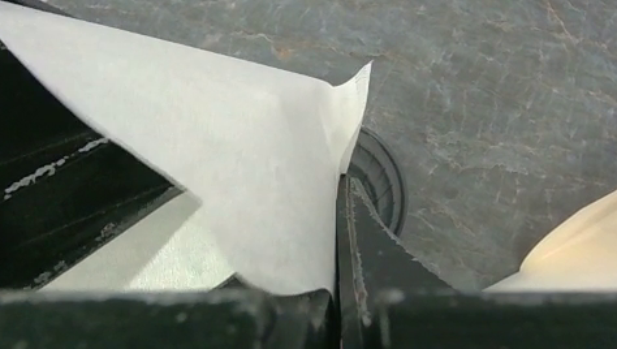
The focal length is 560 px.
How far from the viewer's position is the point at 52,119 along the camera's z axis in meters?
0.123

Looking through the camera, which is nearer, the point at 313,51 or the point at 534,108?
the point at 534,108

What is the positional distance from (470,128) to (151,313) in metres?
0.515

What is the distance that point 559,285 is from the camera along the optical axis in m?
0.411

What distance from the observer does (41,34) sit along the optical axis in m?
0.114

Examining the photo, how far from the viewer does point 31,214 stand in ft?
0.418

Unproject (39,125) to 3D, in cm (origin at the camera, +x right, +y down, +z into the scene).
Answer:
(-5.7, -1.1, 12.2)

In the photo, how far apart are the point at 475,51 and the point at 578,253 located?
22.4 cm

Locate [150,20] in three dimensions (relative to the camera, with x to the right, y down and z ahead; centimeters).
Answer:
(-16.7, -16.4, 59.2)

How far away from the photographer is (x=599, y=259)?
1.343 feet

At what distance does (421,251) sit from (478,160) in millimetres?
101

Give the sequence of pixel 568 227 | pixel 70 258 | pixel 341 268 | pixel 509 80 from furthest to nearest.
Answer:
pixel 509 80
pixel 568 227
pixel 70 258
pixel 341 268

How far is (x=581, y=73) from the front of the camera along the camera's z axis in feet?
1.720

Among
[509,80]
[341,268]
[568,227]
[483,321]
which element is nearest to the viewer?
[483,321]

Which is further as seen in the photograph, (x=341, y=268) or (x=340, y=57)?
(x=340, y=57)

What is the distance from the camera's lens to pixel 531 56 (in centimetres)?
53.4

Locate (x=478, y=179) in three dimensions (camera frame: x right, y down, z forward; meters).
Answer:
(0.156, 0.004, 0.508)

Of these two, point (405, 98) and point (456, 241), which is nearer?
point (456, 241)

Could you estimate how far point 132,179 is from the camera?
136 mm

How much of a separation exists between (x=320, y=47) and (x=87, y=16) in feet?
0.838

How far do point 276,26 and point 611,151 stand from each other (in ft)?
1.141

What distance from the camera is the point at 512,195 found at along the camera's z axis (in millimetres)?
500

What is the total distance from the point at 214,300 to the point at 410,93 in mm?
521
